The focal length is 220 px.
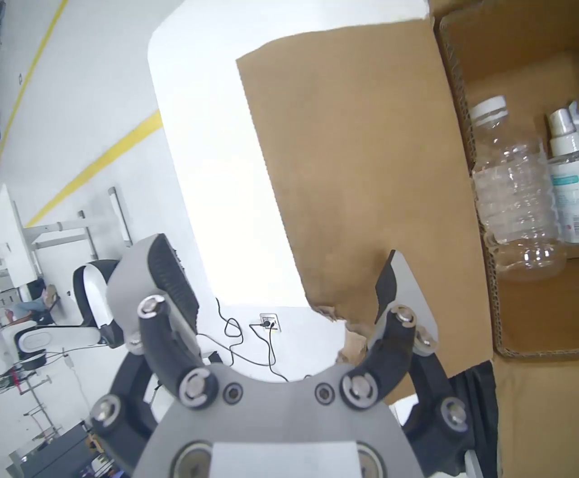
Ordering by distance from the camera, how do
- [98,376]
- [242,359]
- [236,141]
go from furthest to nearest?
[98,376] > [242,359] > [236,141]

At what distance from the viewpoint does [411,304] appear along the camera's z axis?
0.295 feet

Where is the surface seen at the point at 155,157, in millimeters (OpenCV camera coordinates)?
(-805, -534, 1350)

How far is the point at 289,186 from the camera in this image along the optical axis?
123 millimetres

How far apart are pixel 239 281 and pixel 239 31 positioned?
44.1cm

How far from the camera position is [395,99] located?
0.407 feet

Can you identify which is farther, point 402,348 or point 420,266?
point 420,266

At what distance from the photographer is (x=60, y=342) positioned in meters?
1.34

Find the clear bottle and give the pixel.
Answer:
[516, 200]

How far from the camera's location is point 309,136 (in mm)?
122

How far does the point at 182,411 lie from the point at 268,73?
5.96 inches

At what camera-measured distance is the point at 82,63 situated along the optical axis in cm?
151.1

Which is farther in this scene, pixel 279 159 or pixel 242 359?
pixel 242 359

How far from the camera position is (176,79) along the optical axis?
1.345 ft

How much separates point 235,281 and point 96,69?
2.10 metres

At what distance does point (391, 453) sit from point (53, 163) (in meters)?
3.19

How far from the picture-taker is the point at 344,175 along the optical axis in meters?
0.12

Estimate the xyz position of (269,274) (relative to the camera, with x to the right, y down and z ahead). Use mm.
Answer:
(-22, 62, 414)
